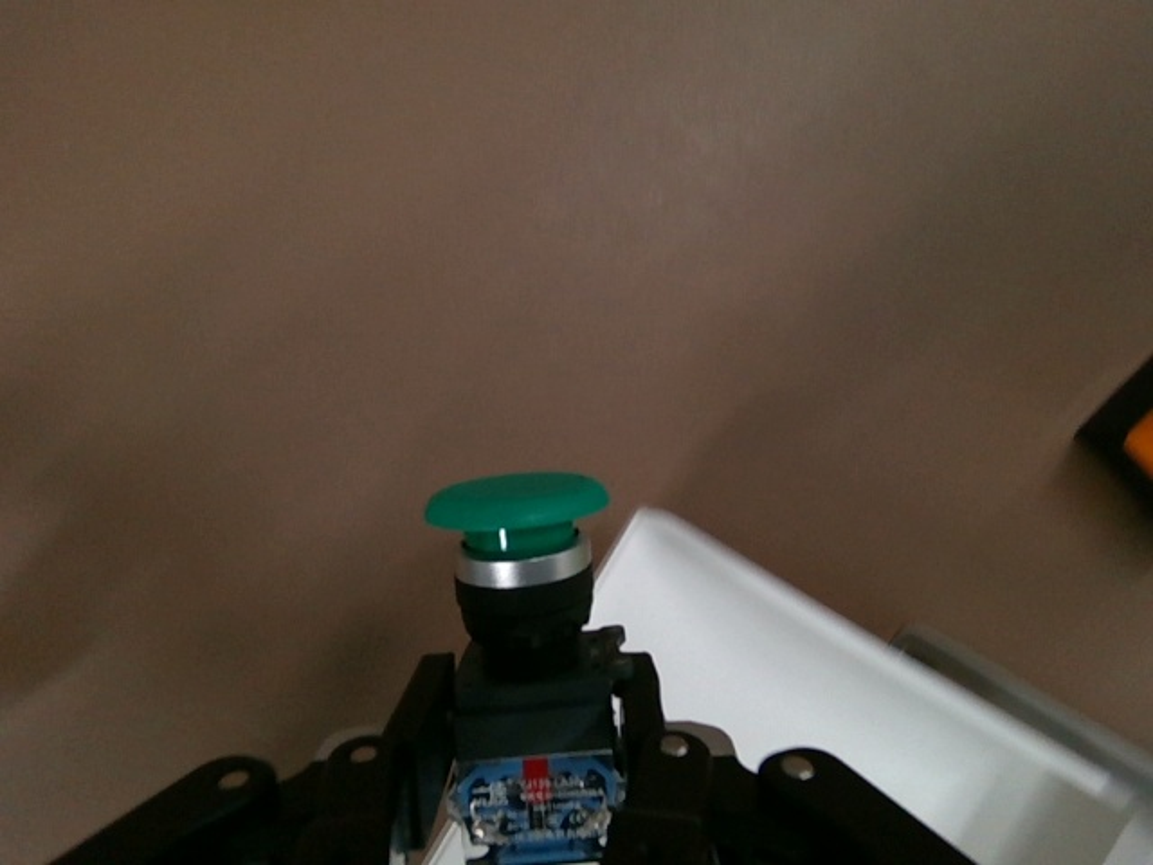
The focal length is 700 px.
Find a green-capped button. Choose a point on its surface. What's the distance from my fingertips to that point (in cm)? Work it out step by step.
Where the fingertips would meet: at (534, 689), depth ≈ 16.4 cm
Green-capped button: at (510, 518), depth ≈ 13.6 cm
Ahead = object depth − fingertip depth = 13.6 − 16.4 = -2.8 cm
Right of the fingertips ≈ -0.3 cm
Down from the fingertips ≈ -4.4 cm
Total distance = √(ahead² + right² + down²) = √((-2.8)² + (-0.3)² + (-4.4)²) = 5.2 cm
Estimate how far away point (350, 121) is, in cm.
33.3
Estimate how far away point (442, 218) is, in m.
0.341
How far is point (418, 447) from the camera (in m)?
0.351
